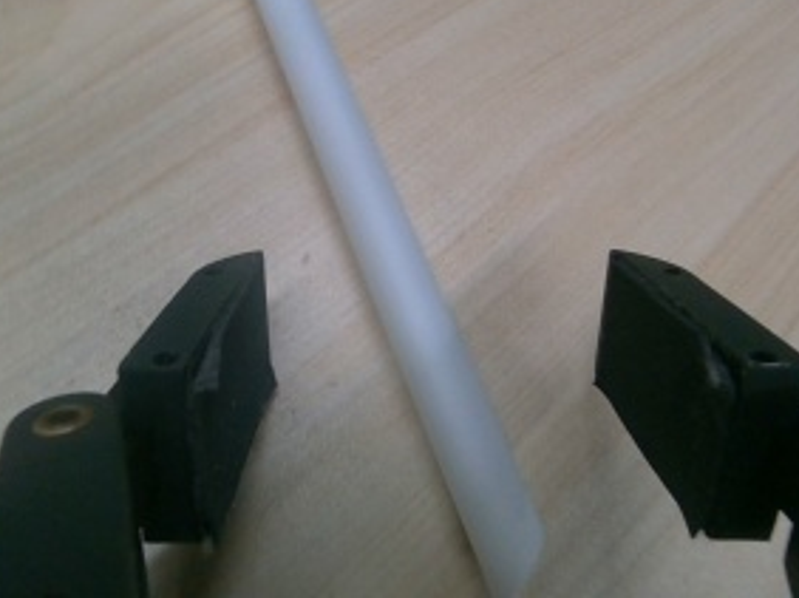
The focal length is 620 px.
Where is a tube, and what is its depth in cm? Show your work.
Pixel: (386, 259)
Edge pixels: (358, 263), (418, 239)
Apparent size = √((418 - 358)² + (263 - 239)²) = 65 px
Actual size ≈ 1.3 cm
Depth = focal length × actual size / apparent size = 620 × 1.3 / 65 = 12.4 cm
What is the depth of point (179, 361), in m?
0.066
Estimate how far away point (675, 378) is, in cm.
7.8
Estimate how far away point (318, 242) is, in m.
0.123
